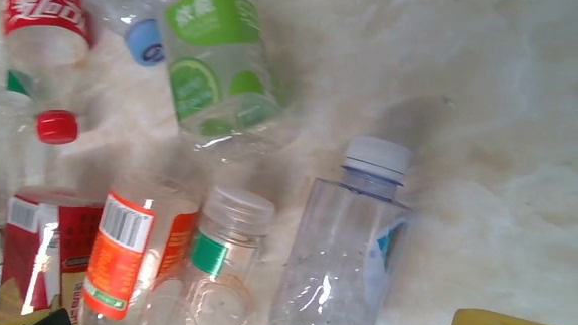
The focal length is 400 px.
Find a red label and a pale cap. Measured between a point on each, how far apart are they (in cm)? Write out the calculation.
Red label: at (42, 10), depth ≈ 30.0 cm
Pale cap: at (377, 157), depth ≈ 19.3 cm
Offset in the image plane ≈ 25.3 cm
Depth offset = 30.0 − 19.3 = 10.7 cm
Distance = √(offset in the image plane² + depth offset²) = √(25.3² + 10.7²) = 27.5 cm
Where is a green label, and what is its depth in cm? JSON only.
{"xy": [213, 55], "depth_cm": 22.1}
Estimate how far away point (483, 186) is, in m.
0.208
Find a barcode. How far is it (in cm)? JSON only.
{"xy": [126, 222], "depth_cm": 23.5}
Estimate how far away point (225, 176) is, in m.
0.278
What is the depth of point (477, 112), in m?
0.212
